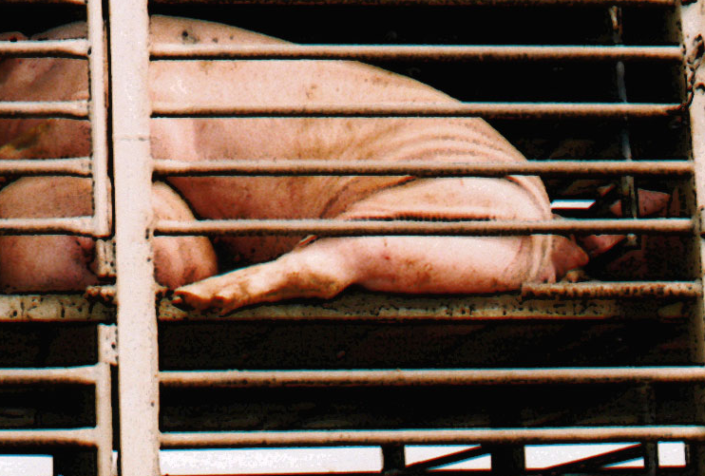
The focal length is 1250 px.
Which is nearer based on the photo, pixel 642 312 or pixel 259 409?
pixel 642 312

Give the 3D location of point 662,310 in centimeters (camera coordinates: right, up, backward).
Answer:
(53, -12, -225)

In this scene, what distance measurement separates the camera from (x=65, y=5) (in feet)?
6.80

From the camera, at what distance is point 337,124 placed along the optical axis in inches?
93.0

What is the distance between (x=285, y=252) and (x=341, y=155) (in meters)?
0.21

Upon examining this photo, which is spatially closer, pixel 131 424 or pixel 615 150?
pixel 131 424

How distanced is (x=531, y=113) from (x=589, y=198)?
1.67 m

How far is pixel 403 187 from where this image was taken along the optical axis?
2.23 meters

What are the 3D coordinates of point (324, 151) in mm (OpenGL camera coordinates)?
(-54, 163, -2360)

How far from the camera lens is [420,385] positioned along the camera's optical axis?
2066 mm

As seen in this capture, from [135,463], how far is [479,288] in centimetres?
65

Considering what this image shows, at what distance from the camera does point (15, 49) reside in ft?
6.41

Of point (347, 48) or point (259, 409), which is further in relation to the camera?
point (259, 409)

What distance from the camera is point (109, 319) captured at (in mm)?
1996

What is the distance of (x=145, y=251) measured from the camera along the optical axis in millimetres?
1995

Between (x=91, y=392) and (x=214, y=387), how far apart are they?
0.65 ft

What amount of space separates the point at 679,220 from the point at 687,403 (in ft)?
1.12

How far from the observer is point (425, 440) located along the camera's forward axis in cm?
211

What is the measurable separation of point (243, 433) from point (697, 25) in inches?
42.3

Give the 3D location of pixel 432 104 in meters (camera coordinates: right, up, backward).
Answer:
(0.14, 0.23, -2.19)

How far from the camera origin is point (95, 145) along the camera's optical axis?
198cm
